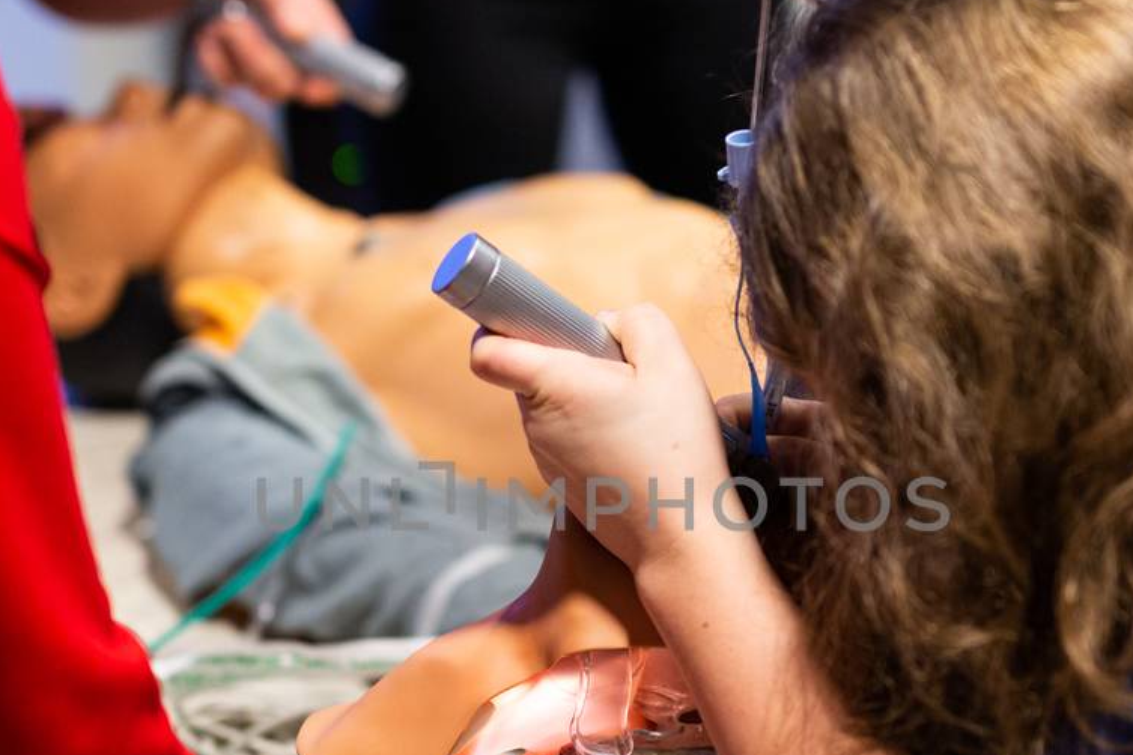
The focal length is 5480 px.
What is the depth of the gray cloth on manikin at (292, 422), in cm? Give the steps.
Edge pixels: (135, 513), (548, 513)
Real span ≈ 23.2 cm
Apparent span = 548 - 135 = 413 px
Depth = focal length * real span / apparent span = 5480 * 23.2 / 413 = 307.8 cm
